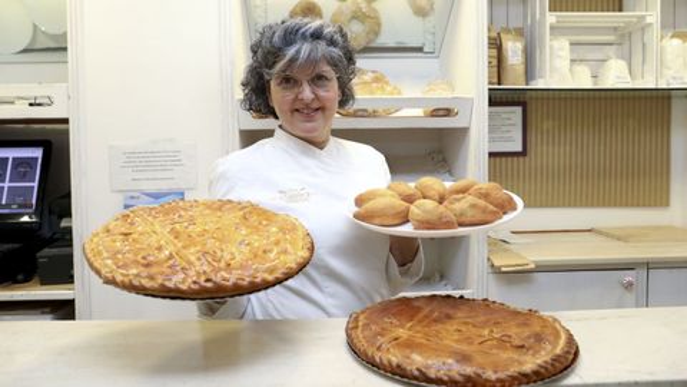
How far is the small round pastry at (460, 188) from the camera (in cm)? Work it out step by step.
Endpoints: (446, 190), (477, 183)
Physical size ≈ 6.1 cm
Apparent size = sqrt((477 - 446)^2 + (190 - 183)^2) = 32 px
Focal length ≈ 510 px
Depth = focal length * physical size / apparent size = 510 * 6.1 / 32 = 97.2 cm
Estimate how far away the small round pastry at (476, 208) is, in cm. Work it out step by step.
Endpoints: (443, 203), (503, 215)
Physical size ≈ 10.6 cm
Apparent size = sqrt((503 - 443)^2 + (215 - 203)^2) = 61 px
Depth = focal length * physical size / apparent size = 510 * 10.6 / 61 = 88.6 cm
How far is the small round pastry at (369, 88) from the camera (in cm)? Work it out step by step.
Endpoints: (339, 109), (399, 109)
Physical size ≈ 24.0 cm
Apparent size = 399 - 339 = 60 px
Depth = focal length * physical size / apparent size = 510 * 24.0 / 60 = 204.0 cm
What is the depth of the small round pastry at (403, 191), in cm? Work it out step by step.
Endpoints: (393, 181), (416, 200)
Physical size ≈ 5.8 cm
Apparent size = sqrt((416 - 393)^2 + (200 - 181)^2) = 30 px
Depth = focal length * physical size / apparent size = 510 * 5.8 / 30 = 98.6 cm
